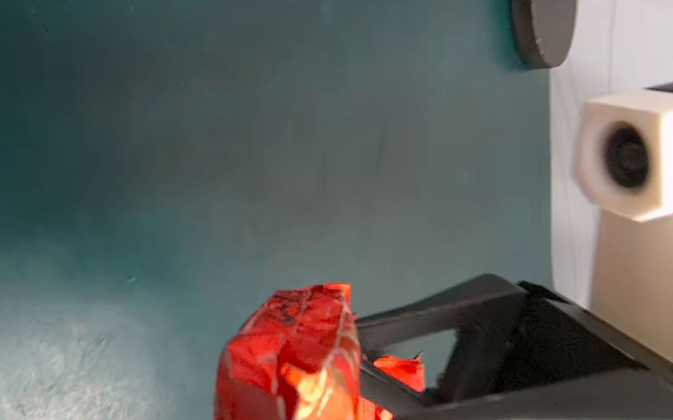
**From this vantage point, how far off is the surface at [647, 412]? Roughly is fine.**
16cm

**When you look at this photo, can you tell me which of the two, the crumpled red tea bag @ [288, 408] or the surface at [2, 345], is positioned farther away from the camera that took it?**
the surface at [2, 345]

**Any idea how far the surface at [330, 54] is from the crumpled red tea bag @ [288, 408]? Roughly is fine.**
27cm

**I'm trying to figure out if the surface at [51, 351] or the surface at [330, 54] is closer to the camera. Which?**
the surface at [51, 351]

**Is the camera more than 44cm away from the surface at [96, 191]?**
no

**Compute the depth of the surface at [40, 364] in camera coordinates. Roughly is fine.**
20cm

